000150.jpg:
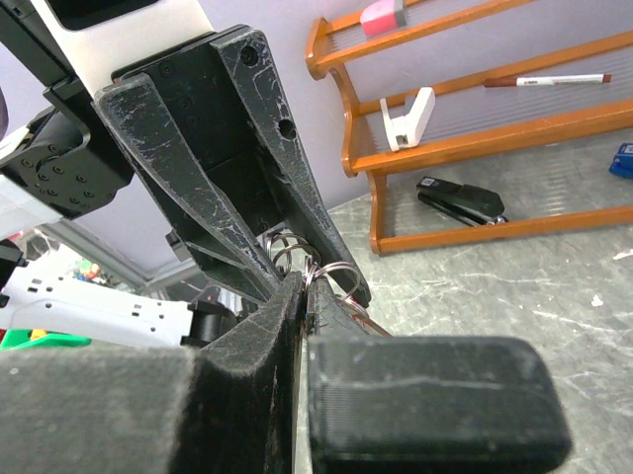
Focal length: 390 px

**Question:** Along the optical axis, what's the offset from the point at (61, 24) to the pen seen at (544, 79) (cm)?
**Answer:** 33.9 centimetres.

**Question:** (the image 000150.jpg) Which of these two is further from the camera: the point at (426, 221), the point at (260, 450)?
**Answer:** The point at (426, 221).

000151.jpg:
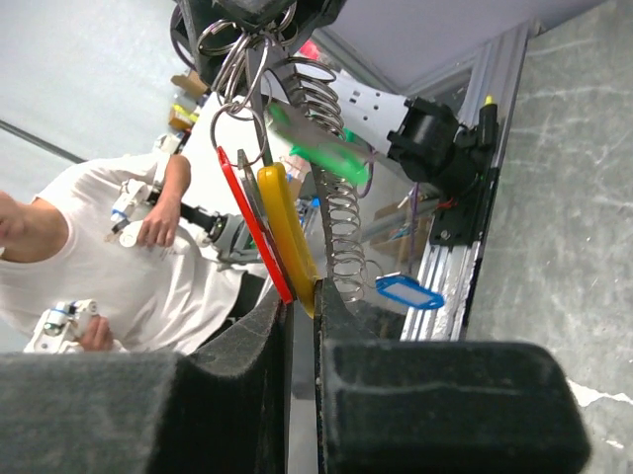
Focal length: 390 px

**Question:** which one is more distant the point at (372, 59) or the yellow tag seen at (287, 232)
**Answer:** The point at (372, 59).

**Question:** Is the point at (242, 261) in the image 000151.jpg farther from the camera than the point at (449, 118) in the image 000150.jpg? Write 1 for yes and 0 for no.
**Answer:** 1

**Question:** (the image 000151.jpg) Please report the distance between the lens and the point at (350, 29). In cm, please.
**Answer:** 76.1 centimetres.

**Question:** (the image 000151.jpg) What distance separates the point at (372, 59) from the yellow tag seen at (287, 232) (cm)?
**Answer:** 79.5 centimetres.

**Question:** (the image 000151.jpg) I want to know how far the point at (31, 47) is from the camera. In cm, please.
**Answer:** 239.0 centimetres.

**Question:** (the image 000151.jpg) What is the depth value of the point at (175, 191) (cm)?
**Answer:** 98.9 centimetres.

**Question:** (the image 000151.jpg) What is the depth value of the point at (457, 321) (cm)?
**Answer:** 47.4 centimetres.

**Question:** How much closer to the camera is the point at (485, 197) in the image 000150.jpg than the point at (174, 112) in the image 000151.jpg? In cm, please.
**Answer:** 227.8 centimetres.

